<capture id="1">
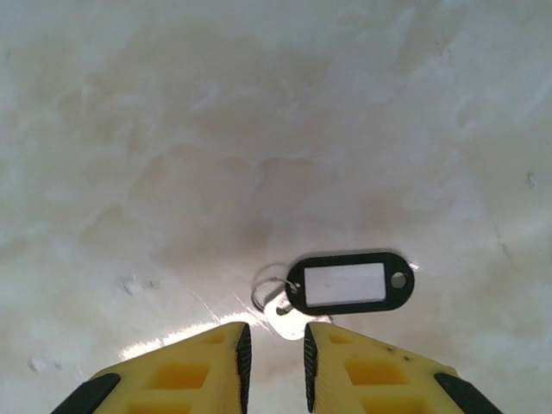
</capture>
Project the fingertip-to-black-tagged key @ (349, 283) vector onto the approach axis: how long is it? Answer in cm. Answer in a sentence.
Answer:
I'd say 3.5 centimetres.
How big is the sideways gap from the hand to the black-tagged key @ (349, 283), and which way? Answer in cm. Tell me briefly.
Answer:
Best guess: 2.7 centimetres to the right.
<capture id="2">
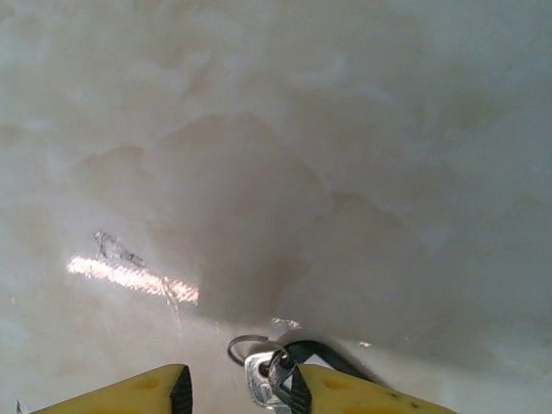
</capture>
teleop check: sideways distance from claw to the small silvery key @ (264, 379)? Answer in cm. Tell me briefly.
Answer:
0.7 centimetres to the right, more or less.
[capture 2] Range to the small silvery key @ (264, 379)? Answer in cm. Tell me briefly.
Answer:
Approximately 11.6 centimetres.
